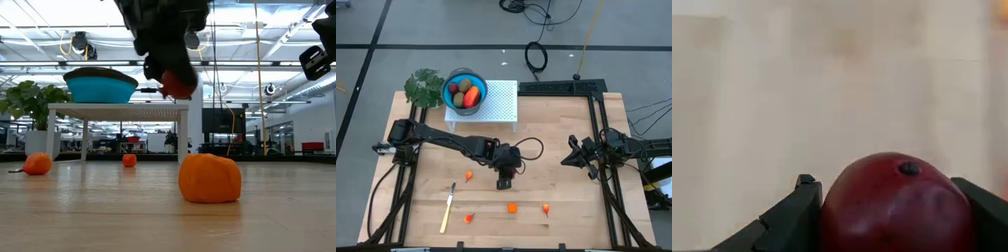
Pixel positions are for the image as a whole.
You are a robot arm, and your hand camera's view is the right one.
From the camera, how far is point (962, 59)? roughly 23.0 cm
Please verify whether the lens is less than 10 cm from the dark red round fruit at (896, 225). True or false? true
Depth to point (692, 32), please. roughly 21.9 cm
How much is the distance from point (854, 5) to point (692, 32)? roughly 11.1 cm
From the dark red round fruit at (896, 225), how far is point (962, 59)? roughly 18.9 cm
Depth estimate for point (919, 122), please. roughly 22.0 cm
